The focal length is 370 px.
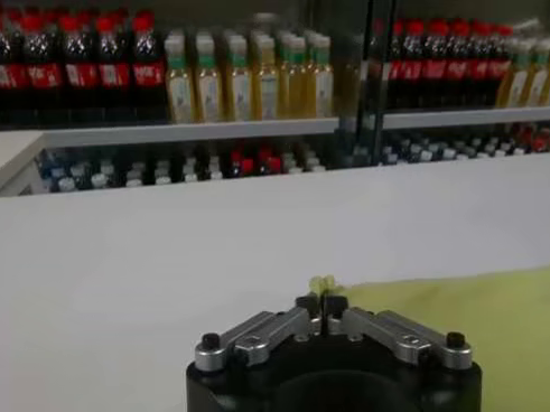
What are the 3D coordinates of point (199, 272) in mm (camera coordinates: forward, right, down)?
(311, -62, 56)

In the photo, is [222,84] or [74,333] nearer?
[74,333]

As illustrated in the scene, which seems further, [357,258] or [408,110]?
[408,110]

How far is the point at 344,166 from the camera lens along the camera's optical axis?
1.00m

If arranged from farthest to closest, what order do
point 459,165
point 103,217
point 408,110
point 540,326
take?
point 408,110 > point 459,165 > point 103,217 > point 540,326

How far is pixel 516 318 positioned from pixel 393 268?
0.322ft

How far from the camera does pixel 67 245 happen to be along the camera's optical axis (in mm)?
346

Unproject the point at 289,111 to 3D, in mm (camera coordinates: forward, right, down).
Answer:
(973, 40, -250)

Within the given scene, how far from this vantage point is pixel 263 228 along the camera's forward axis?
36.9 centimetres

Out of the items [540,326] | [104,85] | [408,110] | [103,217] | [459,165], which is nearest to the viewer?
[540,326]

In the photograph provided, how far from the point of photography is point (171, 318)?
0.880ft

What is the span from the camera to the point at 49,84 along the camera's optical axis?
0.84 m

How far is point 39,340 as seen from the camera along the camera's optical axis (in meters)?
0.25

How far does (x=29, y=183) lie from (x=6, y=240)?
1.085ft

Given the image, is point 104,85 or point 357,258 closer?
point 357,258

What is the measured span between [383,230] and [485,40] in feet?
3.05

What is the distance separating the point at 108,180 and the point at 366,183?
2.482 feet

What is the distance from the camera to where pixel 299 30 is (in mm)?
1108

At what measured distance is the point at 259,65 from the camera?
0.91 meters

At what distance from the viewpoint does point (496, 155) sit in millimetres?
1153

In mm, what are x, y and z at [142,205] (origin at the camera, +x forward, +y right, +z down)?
(407, -142, -1)

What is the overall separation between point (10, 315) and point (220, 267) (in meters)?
0.15

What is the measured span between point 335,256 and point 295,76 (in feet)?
2.36
